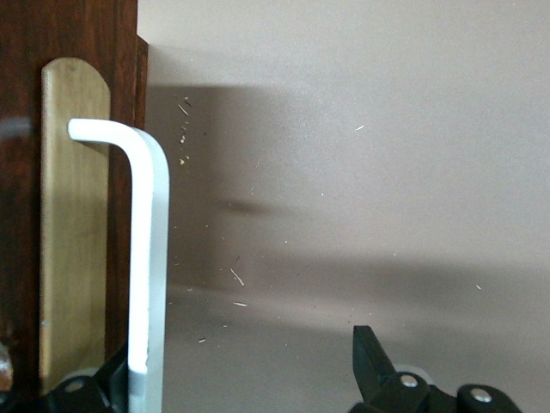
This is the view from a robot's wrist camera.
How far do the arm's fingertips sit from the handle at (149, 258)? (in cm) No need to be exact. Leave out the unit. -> 8
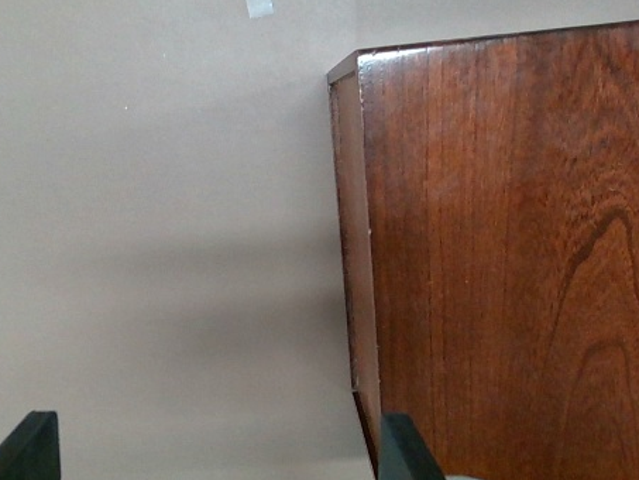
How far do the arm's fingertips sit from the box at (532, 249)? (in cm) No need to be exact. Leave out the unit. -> 27
